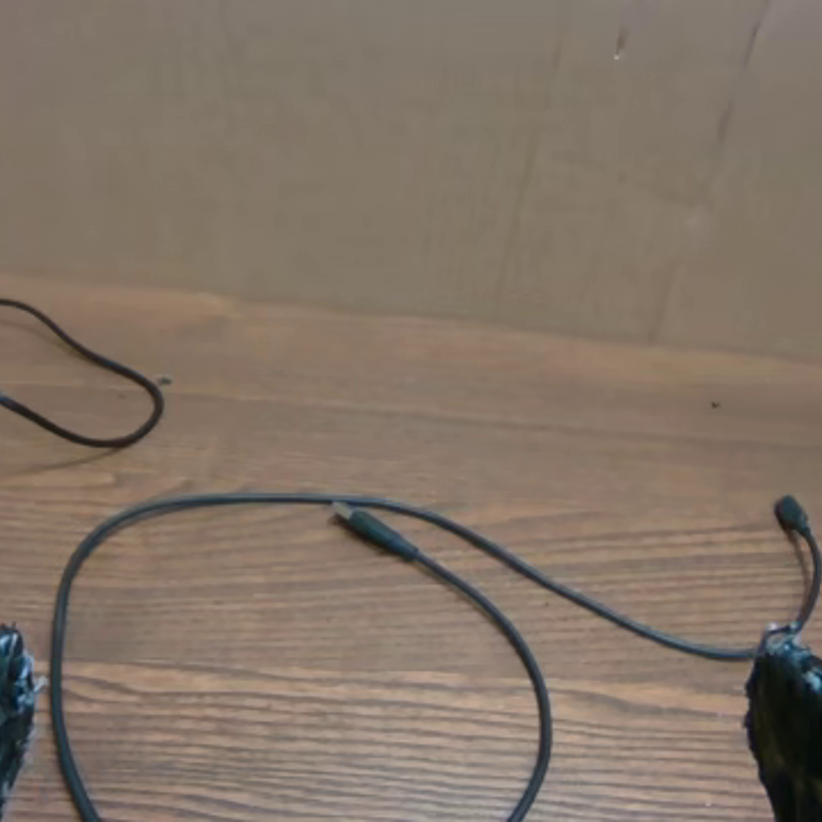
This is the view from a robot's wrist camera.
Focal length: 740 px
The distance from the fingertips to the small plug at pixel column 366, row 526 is 279 millimeters.
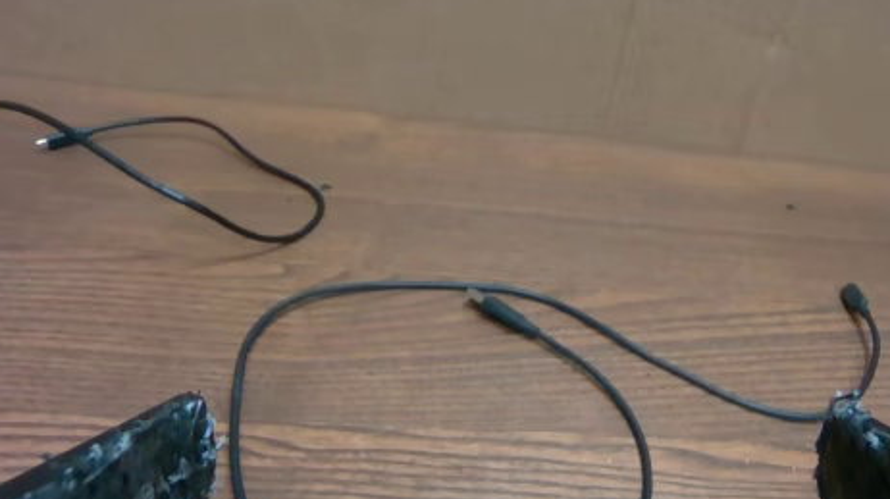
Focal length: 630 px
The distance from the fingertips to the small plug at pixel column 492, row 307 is 279 millimeters.
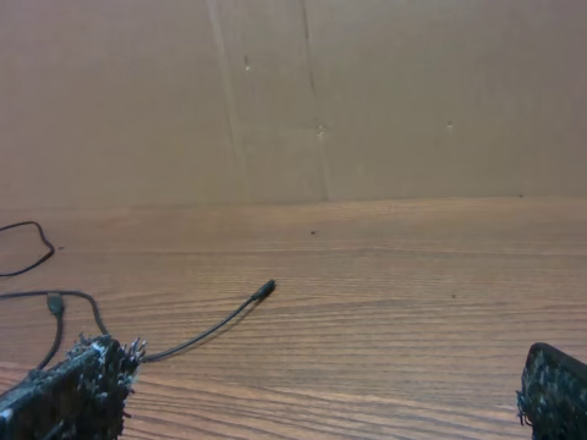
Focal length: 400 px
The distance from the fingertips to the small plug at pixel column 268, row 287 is 357 millimeters.
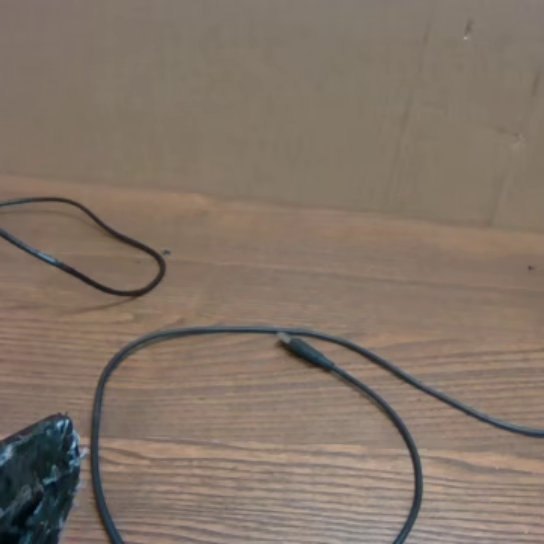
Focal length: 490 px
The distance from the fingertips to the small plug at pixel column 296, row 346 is 279 millimeters.
